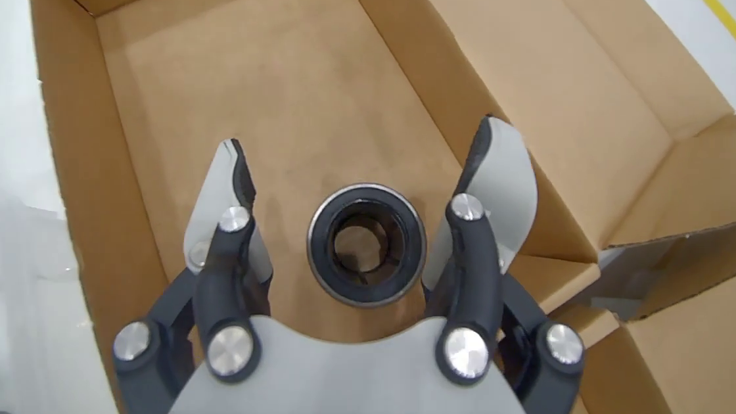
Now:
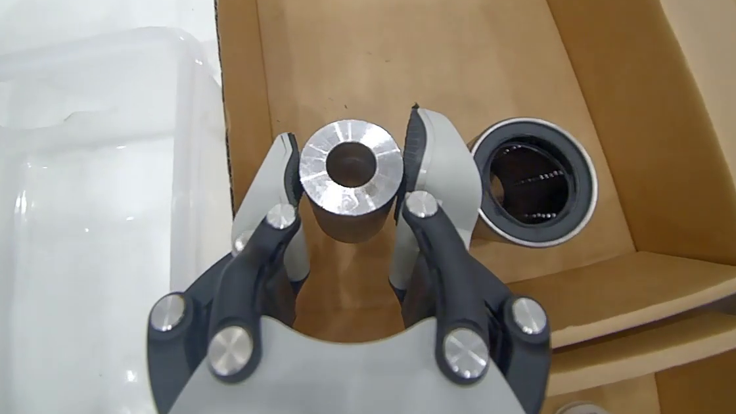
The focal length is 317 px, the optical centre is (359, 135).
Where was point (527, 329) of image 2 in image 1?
on the gripper
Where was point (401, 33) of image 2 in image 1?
[263, 107]
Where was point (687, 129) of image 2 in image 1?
hidden
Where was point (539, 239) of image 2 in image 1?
[380, 292]
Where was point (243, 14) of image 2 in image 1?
[95, 131]
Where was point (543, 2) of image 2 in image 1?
[386, 48]
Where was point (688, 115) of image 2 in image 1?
hidden
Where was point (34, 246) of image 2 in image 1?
out of view
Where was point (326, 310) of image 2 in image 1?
hidden
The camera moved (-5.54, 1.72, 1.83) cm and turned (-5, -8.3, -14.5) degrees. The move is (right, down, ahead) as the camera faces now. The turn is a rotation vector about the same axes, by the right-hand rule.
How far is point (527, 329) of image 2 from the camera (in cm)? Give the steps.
In image 1: it moves with the camera, so can't triangulate
Depth by eye ~ 6.5 cm
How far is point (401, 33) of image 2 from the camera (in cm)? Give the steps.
In image 1: (263, 107)
Lens distortion: small
With the camera's turn undone = (263, 107) rotated by (5, 8.3, 14.5) degrees = (323, 63)
Disparity in x = 323 - 401 = -78 px
Pixels from centre = 323 - 359 = -36 px
Depth = (focal length * move right - pixels from centre * move ahead) / disparity = (317 * (-5.54) - (-36) * 1.83) / (-78) = (-1756.18 - (-65.88)) / (-78) = -1690.3 / (-78) = 21.7 cm
